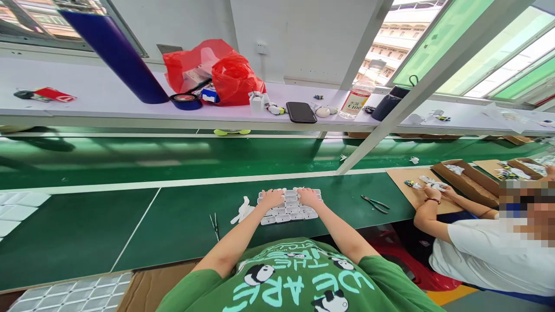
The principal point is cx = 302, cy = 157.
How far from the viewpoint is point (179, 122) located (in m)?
0.870

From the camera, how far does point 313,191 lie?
61.9 centimetres

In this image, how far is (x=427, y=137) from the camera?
1.395 metres

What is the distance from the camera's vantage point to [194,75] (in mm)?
385

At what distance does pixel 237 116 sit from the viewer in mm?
392

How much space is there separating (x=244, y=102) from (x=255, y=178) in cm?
41.3

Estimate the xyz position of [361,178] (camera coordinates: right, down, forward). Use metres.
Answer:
(0.366, 0.169, 0.839)

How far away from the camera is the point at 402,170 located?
94.2 cm

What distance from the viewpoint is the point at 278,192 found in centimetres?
57.2

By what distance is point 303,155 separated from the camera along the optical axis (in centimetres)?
92.6

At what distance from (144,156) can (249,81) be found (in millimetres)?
1344

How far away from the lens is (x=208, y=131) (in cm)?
90.9

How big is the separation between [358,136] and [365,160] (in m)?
0.320

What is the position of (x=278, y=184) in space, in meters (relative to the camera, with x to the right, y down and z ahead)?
(-0.124, 0.179, 0.699)

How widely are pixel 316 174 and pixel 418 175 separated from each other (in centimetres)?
73.5

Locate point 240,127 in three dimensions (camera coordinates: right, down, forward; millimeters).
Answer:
(-427, -278, 927)
